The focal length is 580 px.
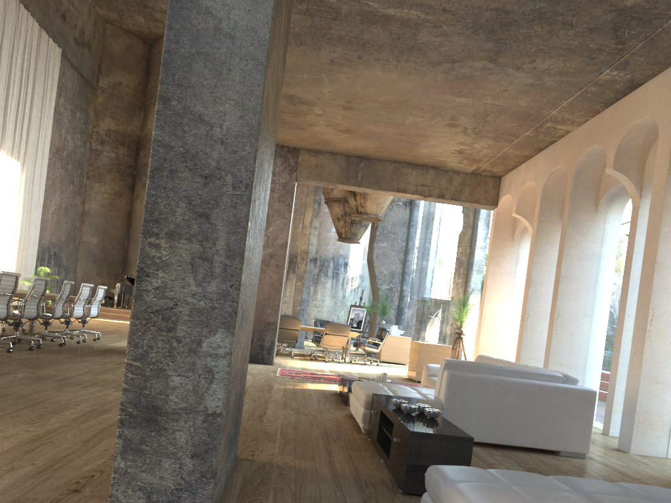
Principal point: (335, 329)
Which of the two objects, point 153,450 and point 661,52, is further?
point 661,52

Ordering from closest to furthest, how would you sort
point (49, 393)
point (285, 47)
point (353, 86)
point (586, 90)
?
1. point (285, 47)
2. point (49, 393)
3. point (586, 90)
4. point (353, 86)

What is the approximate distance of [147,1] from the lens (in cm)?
2092

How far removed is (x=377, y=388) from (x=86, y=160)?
2154cm

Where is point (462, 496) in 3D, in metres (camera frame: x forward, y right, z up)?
(2.10, 0.46, -0.61)

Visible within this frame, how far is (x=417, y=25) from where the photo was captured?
554 centimetres

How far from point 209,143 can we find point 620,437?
16.8 ft

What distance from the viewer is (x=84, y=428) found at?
388 centimetres

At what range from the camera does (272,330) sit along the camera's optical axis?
10.2 m

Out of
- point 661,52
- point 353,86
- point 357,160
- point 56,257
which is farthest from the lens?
point 56,257

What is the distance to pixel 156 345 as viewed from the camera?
246 cm

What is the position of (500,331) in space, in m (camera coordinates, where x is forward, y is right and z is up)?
(10.50, 3.02, -0.03)

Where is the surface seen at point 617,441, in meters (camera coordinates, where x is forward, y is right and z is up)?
(6.29, 3.08, -1.23)

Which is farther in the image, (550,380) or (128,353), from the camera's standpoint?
(550,380)

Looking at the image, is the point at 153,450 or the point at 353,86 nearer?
the point at 153,450

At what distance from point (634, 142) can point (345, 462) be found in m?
5.21

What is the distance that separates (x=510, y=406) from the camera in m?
4.98

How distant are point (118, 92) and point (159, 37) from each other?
286 centimetres

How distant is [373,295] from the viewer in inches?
696

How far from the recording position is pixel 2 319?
24.2 feet

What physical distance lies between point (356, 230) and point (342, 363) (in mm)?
7807

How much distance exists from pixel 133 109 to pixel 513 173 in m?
19.5

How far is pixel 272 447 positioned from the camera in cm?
402
